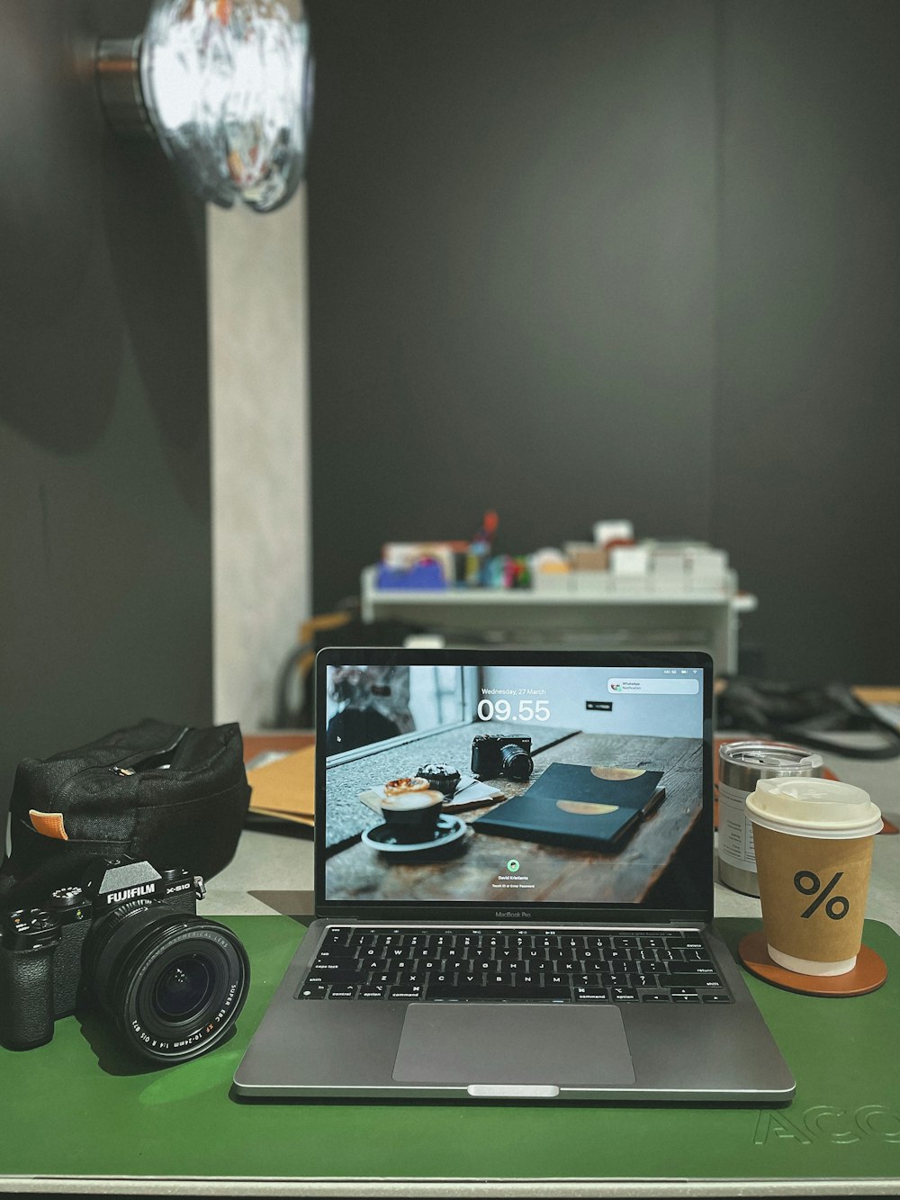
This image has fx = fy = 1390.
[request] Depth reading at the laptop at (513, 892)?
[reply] 92.8 cm
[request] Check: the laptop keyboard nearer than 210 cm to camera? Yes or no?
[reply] Yes
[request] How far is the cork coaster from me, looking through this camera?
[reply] 87.3 cm
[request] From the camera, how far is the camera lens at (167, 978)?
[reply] 82.1 cm
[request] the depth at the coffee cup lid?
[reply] 88.2 cm
